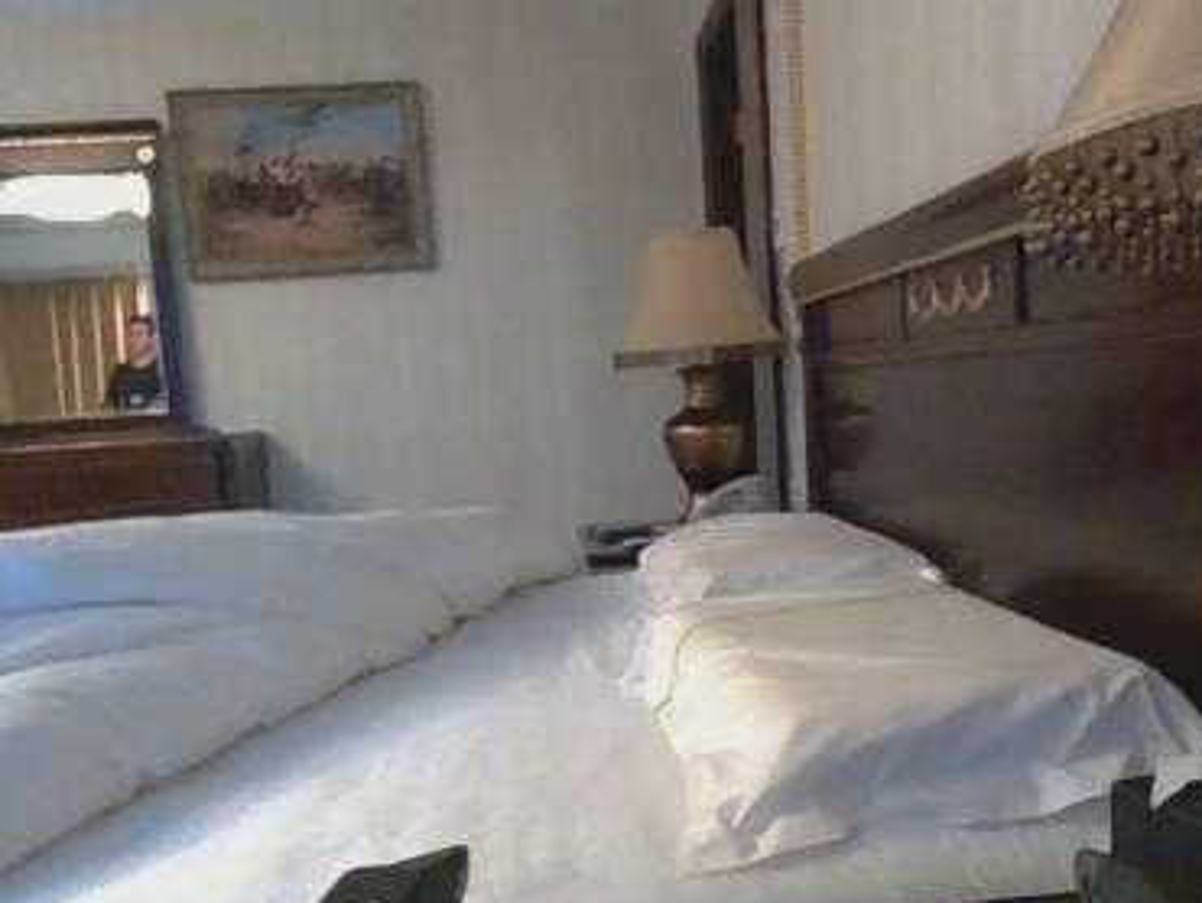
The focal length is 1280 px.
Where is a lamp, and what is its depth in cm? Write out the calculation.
Location: (703, 319)
Opposite edges: (669, 455), (730, 232)
Apparent span = sqrt((730 - 669)^2 + (455 - 232)^2) = 231 px
Actual span ≈ 55.8 cm
Depth = focal length * actual span / apparent span = 1280 * 55.8 / 231 = 309.2 cm
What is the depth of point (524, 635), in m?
2.029
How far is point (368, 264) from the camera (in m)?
4.220
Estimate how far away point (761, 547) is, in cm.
208.1
